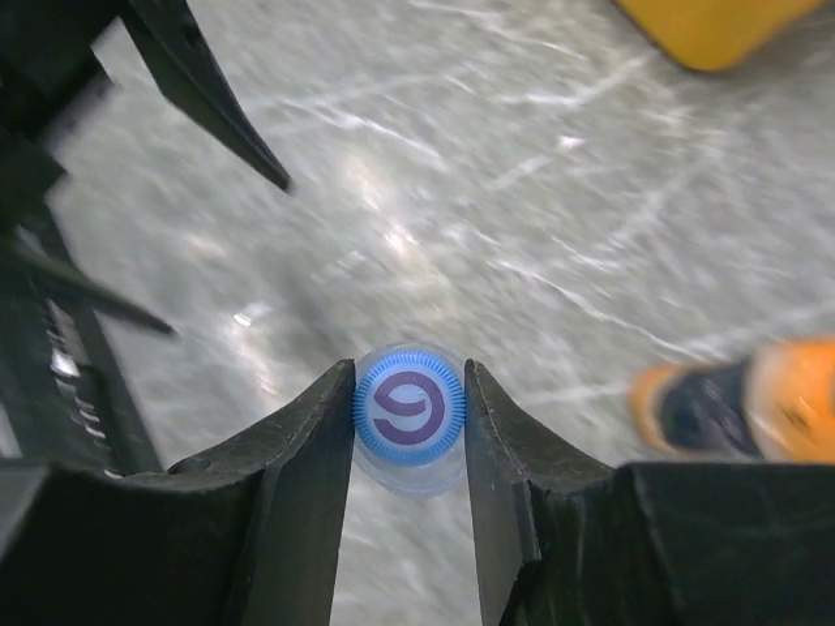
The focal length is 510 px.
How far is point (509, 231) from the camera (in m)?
0.428
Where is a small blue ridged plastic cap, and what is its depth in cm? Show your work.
Location: (401, 361)
Opposite edges: (409, 350), (409, 464)
Span in the image = 464 - 350 = 114 px
Actual span ≈ 3.2 cm
Distance = focal length × actual span / span in the image = 510 × 3.2 / 114 = 14.3 cm
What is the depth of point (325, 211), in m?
0.433
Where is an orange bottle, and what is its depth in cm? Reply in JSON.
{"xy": [763, 404], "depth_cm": 23.6}
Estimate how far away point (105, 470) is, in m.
0.393
